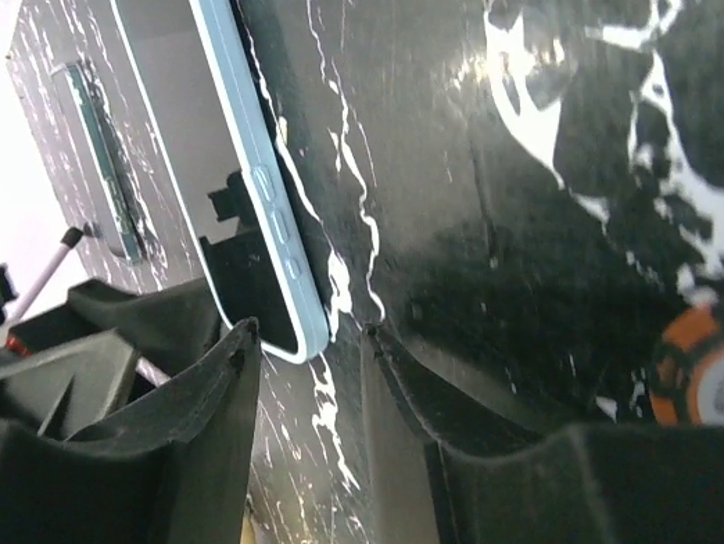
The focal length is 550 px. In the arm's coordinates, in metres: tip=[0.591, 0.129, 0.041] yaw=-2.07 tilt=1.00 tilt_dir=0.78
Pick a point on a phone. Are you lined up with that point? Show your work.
Phone: pixel (171, 9)
Where the gripper would land, going straight down: (368, 302)
Gap right in the picture ≈ -0.084 m
Gap up in the picture ≈ 0.068 m
Picture right, in the arm's axes = (cos(yaw), sin(yaw)) = (cos(-2.07), sin(-2.07)) = (-0.479, -0.878)
Picture up, in the arm's axes = (-sin(yaw), cos(yaw)) = (0.878, -0.479)
Move = gap right · picture right + gap up · picture up = -0.084 · (-0.479, -0.878) + 0.068 · (0.878, -0.479) = (0.100, 0.041) m
Target = tip + move = (0.591, 0.129) + (0.100, 0.041) = (0.691, 0.170) m
Length of the move = √(0.100² + 0.041²) = 0.108 m
Lined up (within 0.02 m)? 0.108 ≥ 0.02, so no
